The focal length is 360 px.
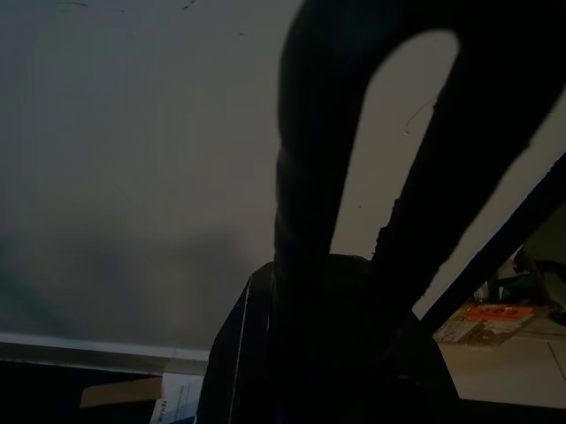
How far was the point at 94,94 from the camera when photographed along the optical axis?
27.9 centimetres

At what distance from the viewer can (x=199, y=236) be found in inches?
15.49

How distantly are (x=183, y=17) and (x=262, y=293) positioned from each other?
0.22 metres

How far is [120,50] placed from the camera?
25.4 cm

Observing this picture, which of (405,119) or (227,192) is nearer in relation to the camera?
(405,119)

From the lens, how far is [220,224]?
379 millimetres

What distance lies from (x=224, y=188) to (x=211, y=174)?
0.02 m

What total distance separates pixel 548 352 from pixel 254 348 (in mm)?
1022

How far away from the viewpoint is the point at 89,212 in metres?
0.37

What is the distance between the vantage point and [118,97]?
0.920 ft

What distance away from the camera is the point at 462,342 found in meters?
0.79

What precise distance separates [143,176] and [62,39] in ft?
0.41

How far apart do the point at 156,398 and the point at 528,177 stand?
0.68 metres

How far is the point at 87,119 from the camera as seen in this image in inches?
11.62

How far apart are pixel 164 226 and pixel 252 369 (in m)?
0.34

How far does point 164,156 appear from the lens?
319 mm

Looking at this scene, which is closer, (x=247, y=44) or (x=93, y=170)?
(x=247, y=44)

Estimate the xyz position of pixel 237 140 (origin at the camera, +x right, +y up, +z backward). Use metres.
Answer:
(-0.037, 0.057, -0.303)

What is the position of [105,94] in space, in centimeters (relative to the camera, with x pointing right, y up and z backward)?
(-13.7, 8.8, -27.9)

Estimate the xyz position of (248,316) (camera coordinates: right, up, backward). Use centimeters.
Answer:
(-0.7, -2.3, -7.5)

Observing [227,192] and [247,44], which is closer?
[247,44]
